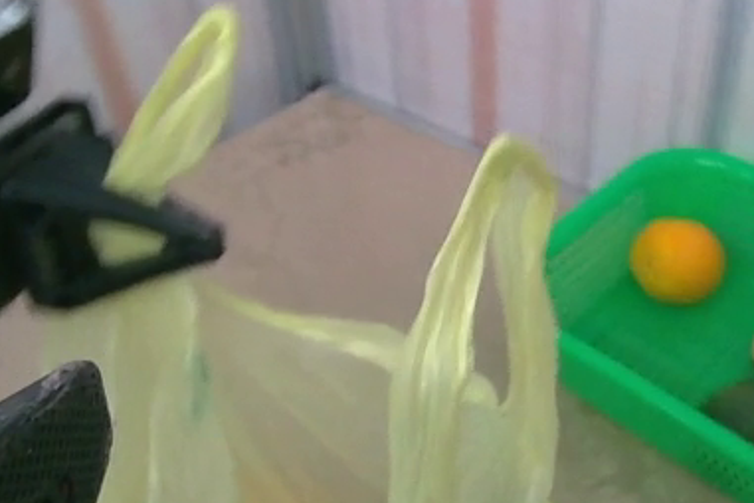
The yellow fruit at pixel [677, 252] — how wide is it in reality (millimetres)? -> About 75 millimetres
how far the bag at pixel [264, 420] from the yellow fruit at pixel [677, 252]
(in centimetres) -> About 37.8 centimetres
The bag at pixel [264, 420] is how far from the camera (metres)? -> About 0.366 metres
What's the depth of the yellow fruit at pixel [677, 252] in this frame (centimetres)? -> About 62.5 centimetres
